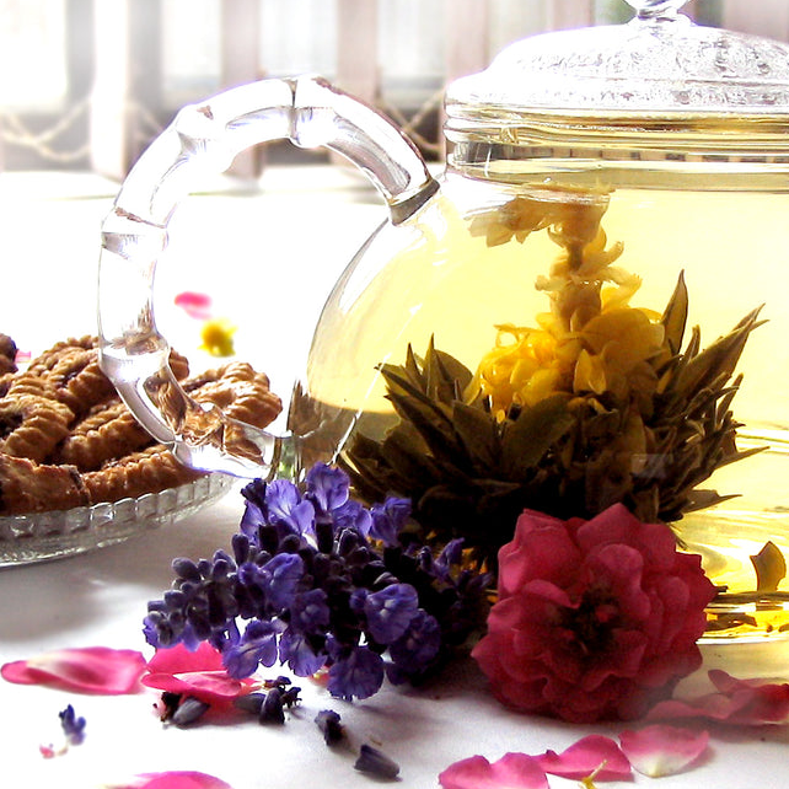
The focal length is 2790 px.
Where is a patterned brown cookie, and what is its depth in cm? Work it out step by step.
Pixel: (132, 436)
Edges: (58, 451), (268, 384)
Apparent size = sqrt((268 - 58)**2 + (451 - 384)**2) = 220 px
Physical size ~ 4.9 cm
Distance = focal length * physical size / apparent size = 2790 * 4.9 / 220 = 62.1 cm
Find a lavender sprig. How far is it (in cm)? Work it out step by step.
Pixel: (323, 591)
Edges: (156, 599), (483, 595)
Apparent size = sqrt((483 - 156)**2 + (599 - 595)**2) = 327 px
Physical size ~ 6.0 cm
Distance = focal length * physical size / apparent size = 2790 * 6.0 / 327 = 51.2 cm
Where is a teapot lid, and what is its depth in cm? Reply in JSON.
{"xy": [653, 52], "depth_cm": 56.1}
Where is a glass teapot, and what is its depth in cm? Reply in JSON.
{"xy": [639, 304], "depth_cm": 54.4}
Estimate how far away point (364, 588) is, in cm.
51.8
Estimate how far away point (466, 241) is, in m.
0.563
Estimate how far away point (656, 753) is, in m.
0.495
